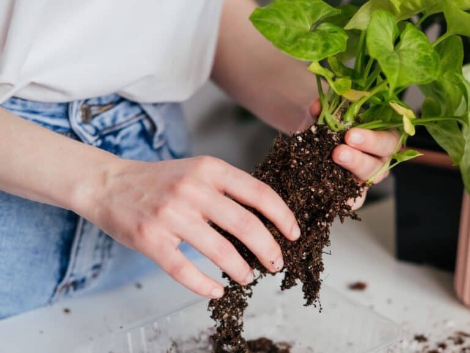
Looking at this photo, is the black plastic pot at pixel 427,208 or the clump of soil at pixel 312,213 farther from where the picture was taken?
The black plastic pot.

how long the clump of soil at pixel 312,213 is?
Around 18.6 centimeters.

